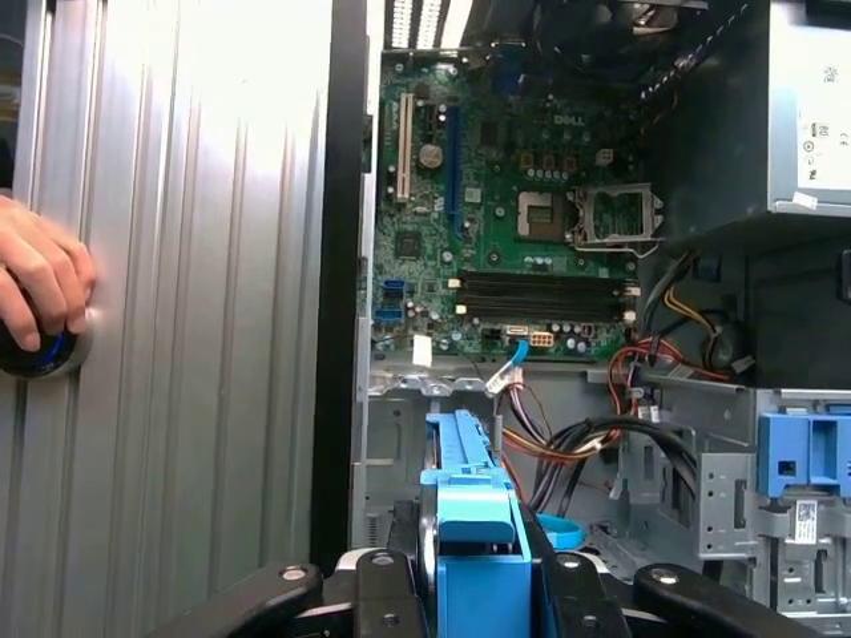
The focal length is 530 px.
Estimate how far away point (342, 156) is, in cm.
27.4
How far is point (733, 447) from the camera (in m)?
0.322
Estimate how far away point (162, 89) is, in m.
0.437
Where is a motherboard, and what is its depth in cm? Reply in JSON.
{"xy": [519, 215], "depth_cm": 44.5}
